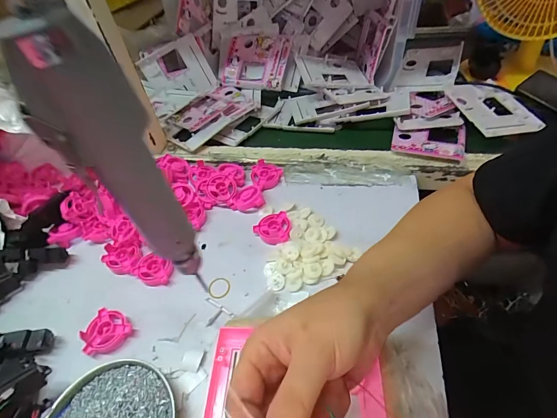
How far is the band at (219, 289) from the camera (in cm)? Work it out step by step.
Edge pixels: (208, 288), (230, 288)
Actual size ≈ 2.9 cm
Size in pixels = 230 - 208 = 22 px
Focal length ≈ 320 px
Depth = focal length * actual size / size in pixels = 320 * 2.9 / 22 = 42.2 cm
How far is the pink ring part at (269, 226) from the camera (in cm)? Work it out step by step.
Edge pixels: (252, 228), (291, 228)
Actual size ≈ 5.7 cm
Size in pixels = 291 - 252 = 39 px
Depth = focal length * actual size / size in pixels = 320 * 5.7 / 39 = 46.8 cm
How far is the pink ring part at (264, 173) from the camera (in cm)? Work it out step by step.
Edge pixels: (250, 174), (283, 174)
Actual size ≈ 5.6 cm
Size in pixels = 283 - 250 = 33 px
Depth = focal length * actual size / size in pixels = 320 * 5.6 / 33 = 54.3 cm
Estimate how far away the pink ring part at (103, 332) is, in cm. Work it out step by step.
Edge pixels: (123, 313), (86, 355)
Actual size ≈ 6.7 cm
Size in pixels = sqrt((123 - 86)^2 + (355 - 313)^2) = 56 px
Depth = focal length * actual size / size in pixels = 320 * 6.7 / 56 = 38.3 cm
